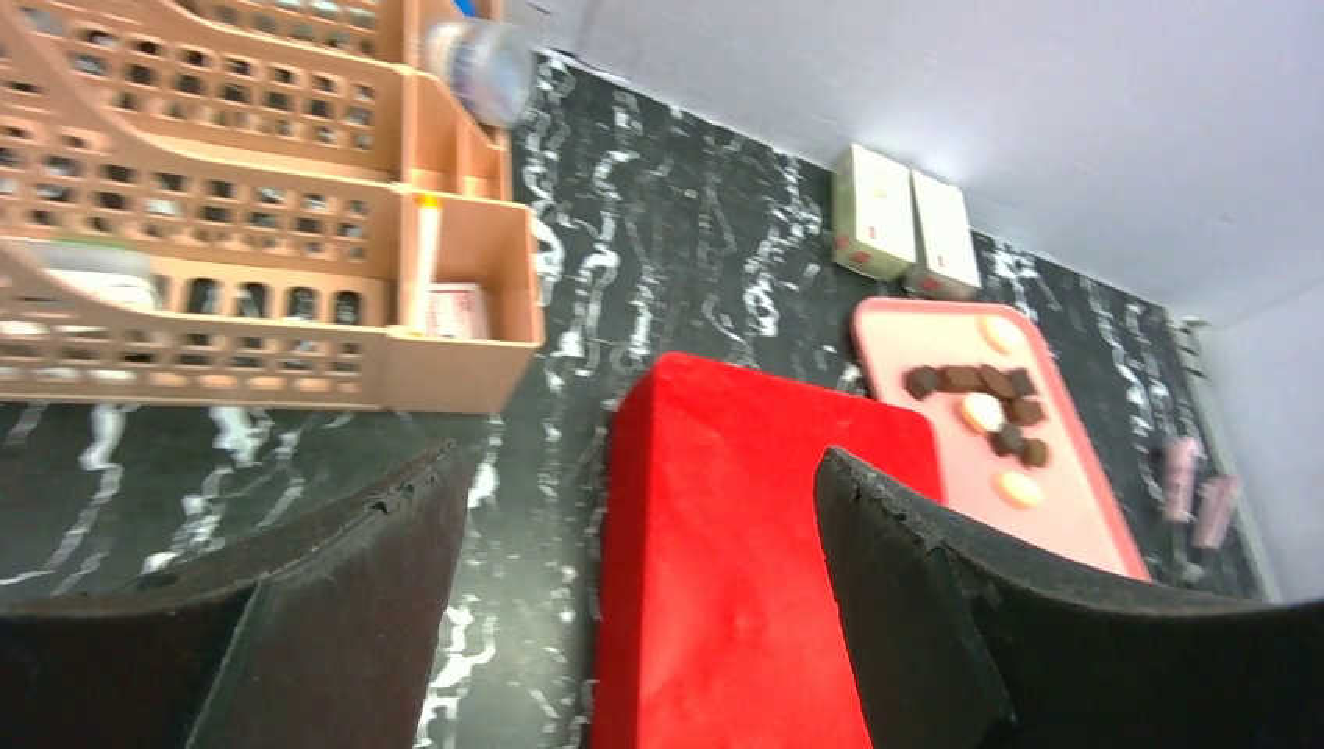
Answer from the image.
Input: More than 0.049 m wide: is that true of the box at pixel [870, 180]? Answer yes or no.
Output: Yes
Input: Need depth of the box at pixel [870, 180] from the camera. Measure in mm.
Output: 579 mm
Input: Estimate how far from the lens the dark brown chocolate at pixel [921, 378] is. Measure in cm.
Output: 52.9 cm
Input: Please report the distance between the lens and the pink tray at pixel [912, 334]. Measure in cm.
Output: 56.7 cm
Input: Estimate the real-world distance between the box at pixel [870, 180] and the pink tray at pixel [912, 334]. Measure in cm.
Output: 13.8 cm
